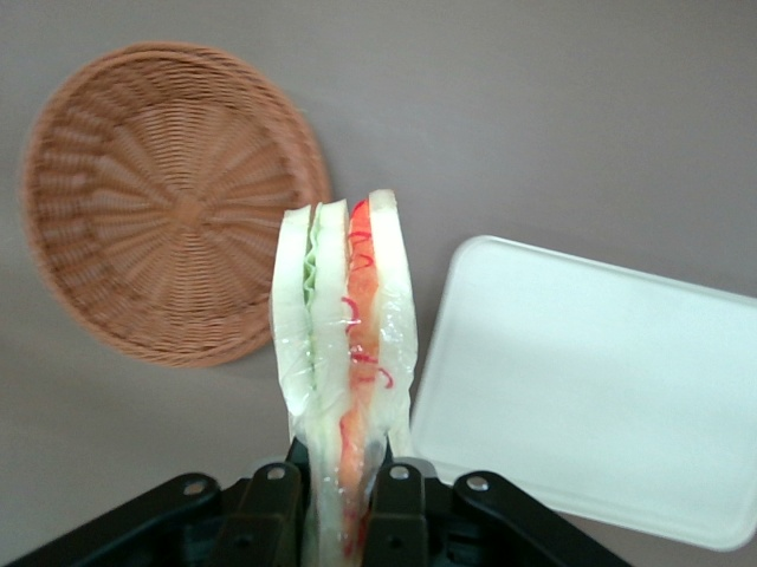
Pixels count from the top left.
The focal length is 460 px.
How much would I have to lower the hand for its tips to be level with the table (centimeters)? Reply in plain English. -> The drop is 31.4 cm.
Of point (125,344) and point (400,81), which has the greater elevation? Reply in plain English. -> Point (125,344) is higher.
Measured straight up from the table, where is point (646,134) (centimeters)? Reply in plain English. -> It's 0.0 cm up.
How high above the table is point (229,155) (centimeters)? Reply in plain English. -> Its height is 1.6 cm.
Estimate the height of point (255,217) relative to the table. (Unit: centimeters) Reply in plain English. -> Its height is 1.6 cm.
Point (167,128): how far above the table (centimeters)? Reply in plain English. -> Its height is 1.6 cm.
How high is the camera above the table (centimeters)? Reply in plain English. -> The camera is at 46.7 cm.
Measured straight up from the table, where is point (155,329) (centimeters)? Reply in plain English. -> It's 3.1 cm up.
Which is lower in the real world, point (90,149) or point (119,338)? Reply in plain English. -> It's point (90,149).
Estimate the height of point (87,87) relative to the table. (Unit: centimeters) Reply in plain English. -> Its height is 5.2 cm.
